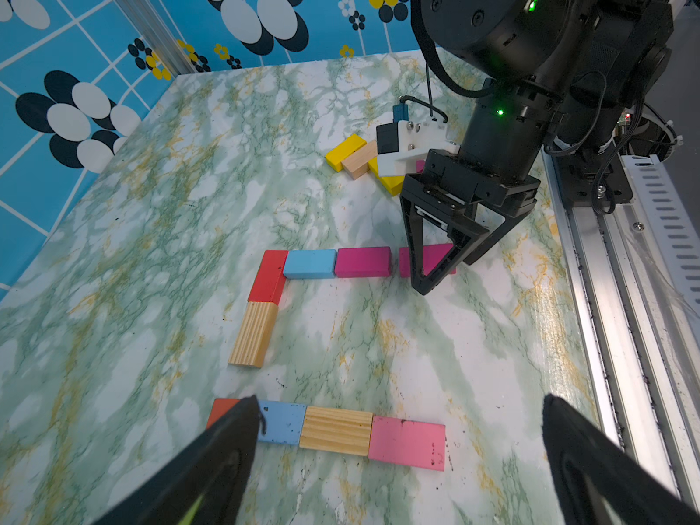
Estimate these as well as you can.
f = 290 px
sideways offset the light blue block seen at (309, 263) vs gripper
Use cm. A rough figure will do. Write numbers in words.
ten centimetres to the left
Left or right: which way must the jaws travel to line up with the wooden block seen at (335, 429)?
left
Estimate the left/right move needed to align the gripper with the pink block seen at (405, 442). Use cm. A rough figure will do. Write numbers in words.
one centimetre to the right
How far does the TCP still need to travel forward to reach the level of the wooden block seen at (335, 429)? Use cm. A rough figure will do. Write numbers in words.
nine centimetres
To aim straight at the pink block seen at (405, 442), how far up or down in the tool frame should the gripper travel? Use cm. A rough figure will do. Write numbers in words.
fifteen centimetres down
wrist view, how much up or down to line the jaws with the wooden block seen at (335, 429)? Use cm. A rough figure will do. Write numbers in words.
fifteen centimetres down
